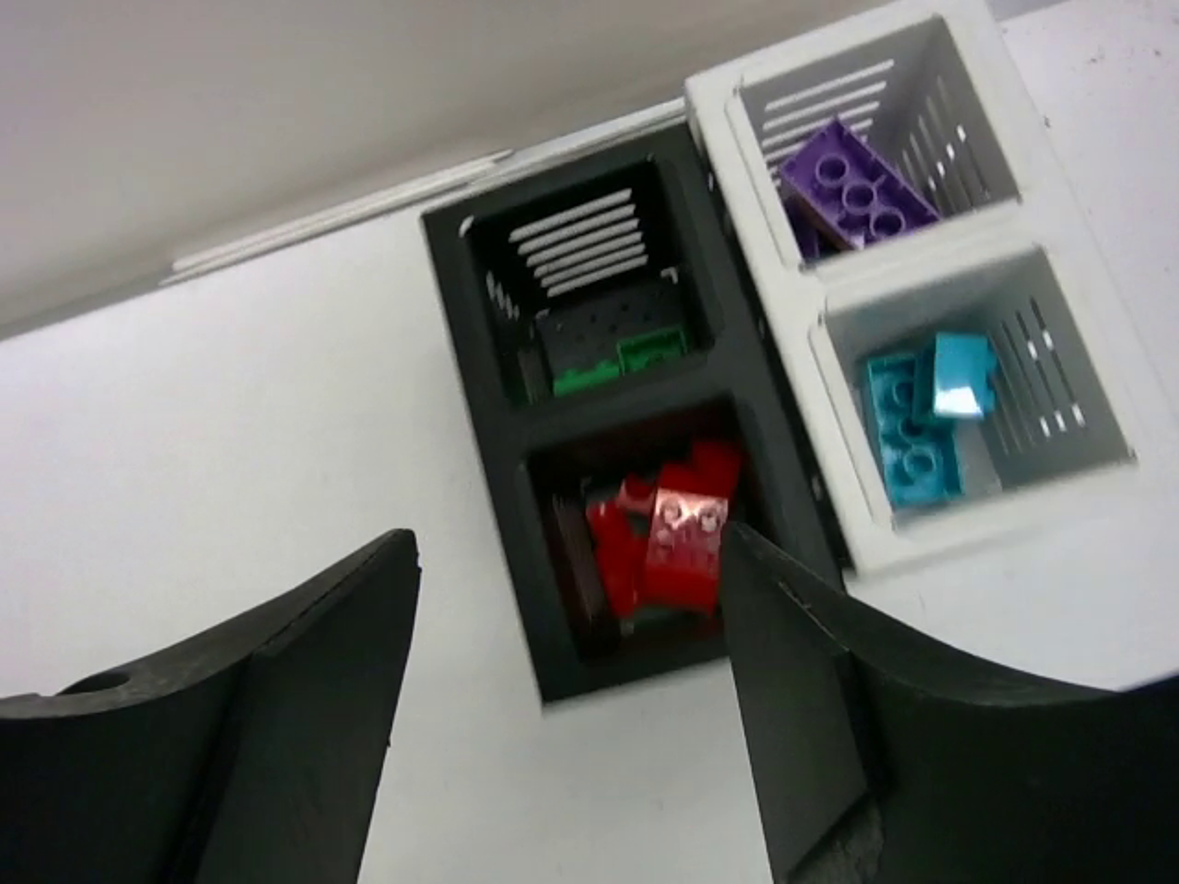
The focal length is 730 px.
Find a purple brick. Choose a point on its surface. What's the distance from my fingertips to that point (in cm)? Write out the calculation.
Where the fingertips would meet: at (567, 541), depth ≈ 14.9 cm
Purple brick: at (857, 197), depth ≈ 29.6 cm
Forward = object depth − fingertip depth = 29.6 − 14.9 = 14.7 cm
Right of the fingertips ≈ 11.3 cm
Down from the fingertips ≈ -12.1 cm
Total distance = √(forward² + right² + down²) = √(14.7² + 11.3² + (-12.1)²) = 22.1 cm
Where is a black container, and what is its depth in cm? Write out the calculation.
Position in the image: (538, 479)
Opposite edges: (481, 449), (778, 370)
Apparent size = √((778 − 481)² + (449 − 370)²) = 307 px
Physical size ≈ 10.6 cm
Distance from the camera = focal length × physical size / apparent size = 730 × 10.6 / 307 = 25.2 cm
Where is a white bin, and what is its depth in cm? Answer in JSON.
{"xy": [918, 74], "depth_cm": 28.0}
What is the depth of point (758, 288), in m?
0.249
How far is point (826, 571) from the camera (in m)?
0.232
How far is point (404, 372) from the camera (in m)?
0.410
